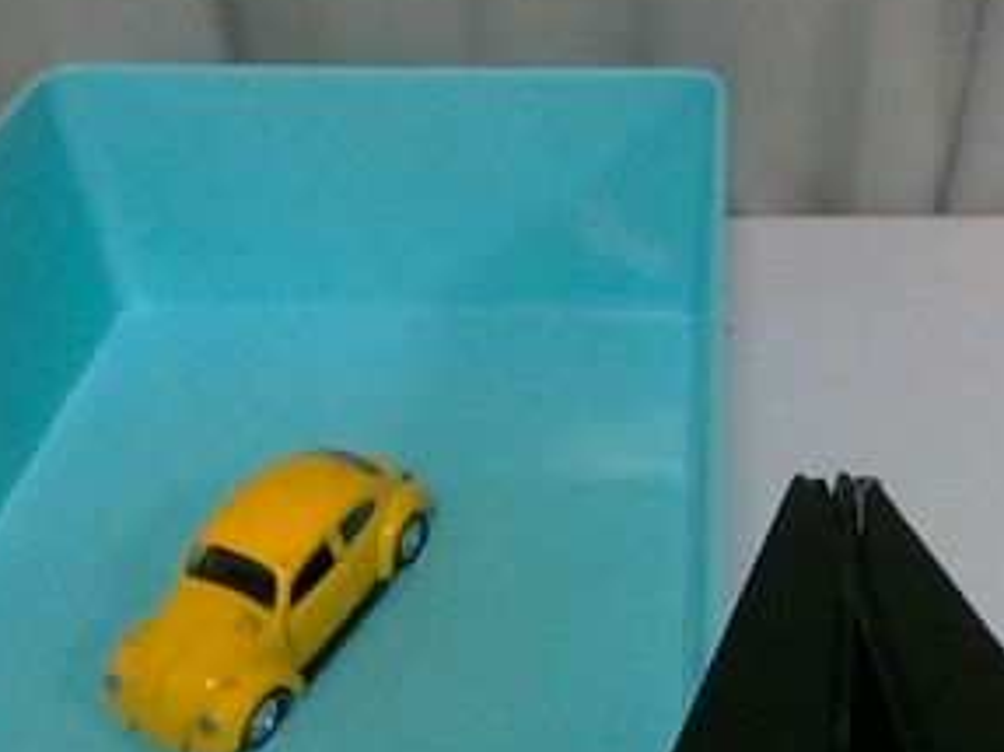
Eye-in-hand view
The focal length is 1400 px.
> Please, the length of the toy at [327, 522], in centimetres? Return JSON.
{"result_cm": 9.6}
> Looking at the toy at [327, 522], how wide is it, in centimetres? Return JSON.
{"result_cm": 4.6}
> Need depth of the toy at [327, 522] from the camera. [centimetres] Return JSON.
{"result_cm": 38.8}
